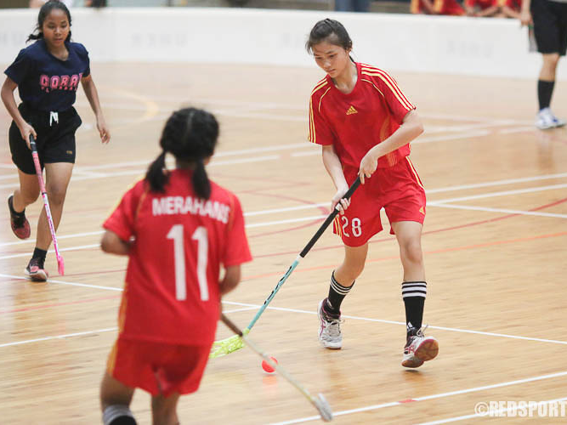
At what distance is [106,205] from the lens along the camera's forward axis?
18.6 m

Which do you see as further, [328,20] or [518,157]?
[518,157]

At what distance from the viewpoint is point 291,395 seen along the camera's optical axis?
32.4 ft

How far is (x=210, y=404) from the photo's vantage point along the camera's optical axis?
9673 mm

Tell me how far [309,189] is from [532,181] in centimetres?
202

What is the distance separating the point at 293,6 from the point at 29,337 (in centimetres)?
2978

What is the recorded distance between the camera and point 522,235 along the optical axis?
51.8ft

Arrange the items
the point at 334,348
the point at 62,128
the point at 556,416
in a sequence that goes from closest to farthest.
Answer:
the point at 556,416 < the point at 334,348 < the point at 62,128

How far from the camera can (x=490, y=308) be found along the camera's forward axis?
12317 millimetres

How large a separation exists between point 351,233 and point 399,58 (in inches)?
1051

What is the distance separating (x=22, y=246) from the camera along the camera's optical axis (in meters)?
16.0

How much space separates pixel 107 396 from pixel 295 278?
6.64 metres

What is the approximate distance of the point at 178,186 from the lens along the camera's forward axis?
23.6ft

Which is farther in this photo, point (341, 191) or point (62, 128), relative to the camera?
point (62, 128)

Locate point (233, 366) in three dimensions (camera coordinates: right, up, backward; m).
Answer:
(-0.25, -0.76, -10.73)

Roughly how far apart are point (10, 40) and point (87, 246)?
25.6 m

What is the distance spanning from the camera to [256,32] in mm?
41095

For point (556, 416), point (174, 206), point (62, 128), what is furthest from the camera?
point (62, 128)

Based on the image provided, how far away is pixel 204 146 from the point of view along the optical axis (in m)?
7.30

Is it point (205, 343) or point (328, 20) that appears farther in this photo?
point (328, 20)

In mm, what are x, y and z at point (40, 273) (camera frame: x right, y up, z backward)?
(-1546, -387, -13902)

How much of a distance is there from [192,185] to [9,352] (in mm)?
4229

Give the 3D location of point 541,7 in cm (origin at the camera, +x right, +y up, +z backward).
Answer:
(291, 231, -2463)
